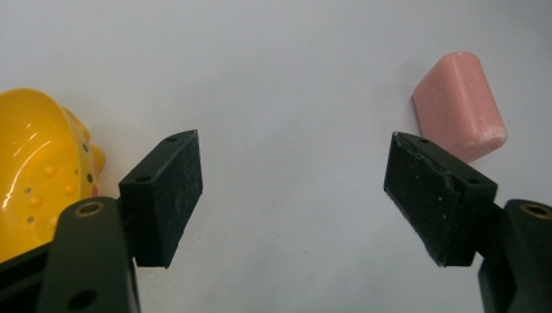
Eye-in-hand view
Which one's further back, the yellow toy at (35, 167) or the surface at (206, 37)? the surface at (206, 37)
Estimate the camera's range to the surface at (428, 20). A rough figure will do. 11 inches
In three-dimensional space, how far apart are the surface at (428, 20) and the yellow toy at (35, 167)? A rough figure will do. 14 inches
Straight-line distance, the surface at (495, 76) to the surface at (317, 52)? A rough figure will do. 7 inches
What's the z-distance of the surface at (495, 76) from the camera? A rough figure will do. 10 inches
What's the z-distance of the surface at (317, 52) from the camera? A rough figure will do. 10 inches
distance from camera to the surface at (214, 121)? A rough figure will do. 9 inches
